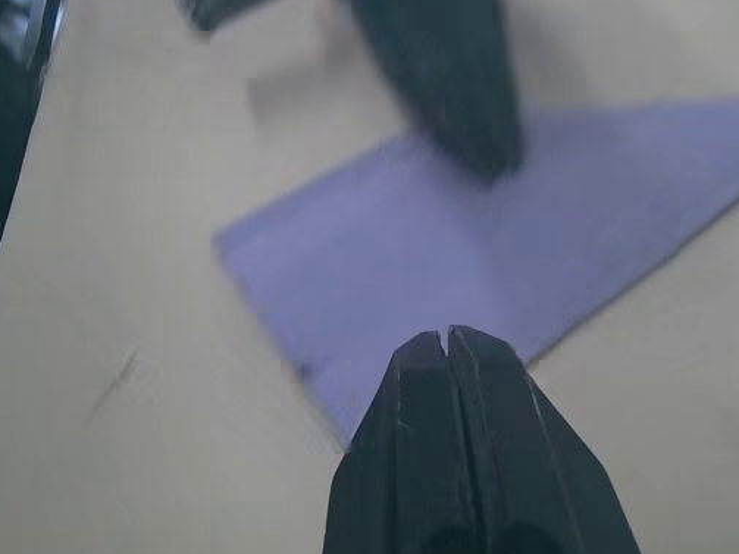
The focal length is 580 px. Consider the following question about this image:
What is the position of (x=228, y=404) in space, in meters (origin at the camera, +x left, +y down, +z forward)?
(0.031, 0.028, 0.127)

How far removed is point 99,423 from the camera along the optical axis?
13.5 cm

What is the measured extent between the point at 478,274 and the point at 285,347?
0.05 metres

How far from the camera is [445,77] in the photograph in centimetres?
13.7

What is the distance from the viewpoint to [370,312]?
0.429 ft

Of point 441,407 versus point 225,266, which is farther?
point 225,266

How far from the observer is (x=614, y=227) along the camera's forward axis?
128 mm

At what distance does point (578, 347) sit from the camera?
0.12m

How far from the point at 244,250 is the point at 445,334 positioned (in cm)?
5.9

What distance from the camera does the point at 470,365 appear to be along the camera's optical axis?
0.250ft

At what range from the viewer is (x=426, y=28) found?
0.449 ft

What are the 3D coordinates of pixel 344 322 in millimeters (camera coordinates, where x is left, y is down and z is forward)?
(5, 10, 130)

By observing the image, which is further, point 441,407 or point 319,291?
point 319,291

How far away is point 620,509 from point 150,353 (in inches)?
4.49

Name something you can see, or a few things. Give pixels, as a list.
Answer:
- paper [545, 232]

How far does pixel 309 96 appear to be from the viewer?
0.19 meters

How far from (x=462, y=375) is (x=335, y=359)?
52 millimetres
